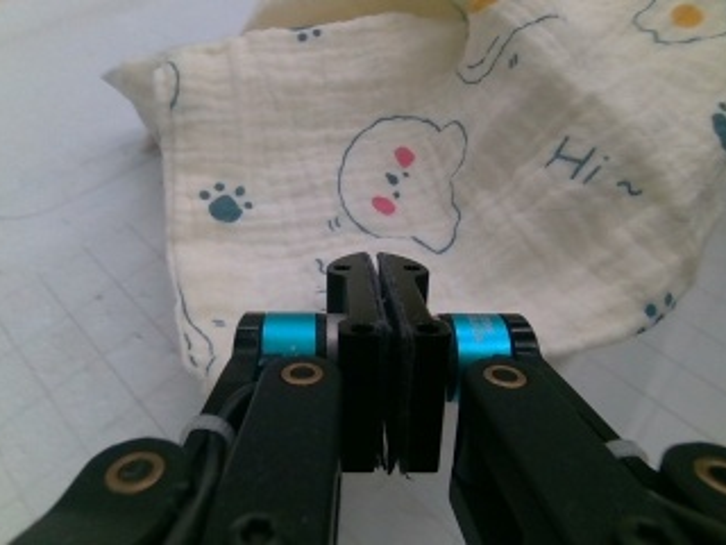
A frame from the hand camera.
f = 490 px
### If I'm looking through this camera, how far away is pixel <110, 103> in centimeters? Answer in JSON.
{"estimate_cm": 25.3}

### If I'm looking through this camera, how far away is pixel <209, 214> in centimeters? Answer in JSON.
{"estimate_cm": 17.5}

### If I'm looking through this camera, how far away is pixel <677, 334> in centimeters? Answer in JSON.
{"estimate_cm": 18.7}

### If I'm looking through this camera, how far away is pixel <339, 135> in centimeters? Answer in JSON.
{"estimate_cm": 19.3}

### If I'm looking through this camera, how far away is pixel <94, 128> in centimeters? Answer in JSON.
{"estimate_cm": 23.9}

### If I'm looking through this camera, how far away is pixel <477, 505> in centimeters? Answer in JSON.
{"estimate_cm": 7.2}

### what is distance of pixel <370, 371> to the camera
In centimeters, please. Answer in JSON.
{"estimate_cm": 8.0}

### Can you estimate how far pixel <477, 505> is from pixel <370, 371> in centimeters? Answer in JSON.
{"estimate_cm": 2.4}

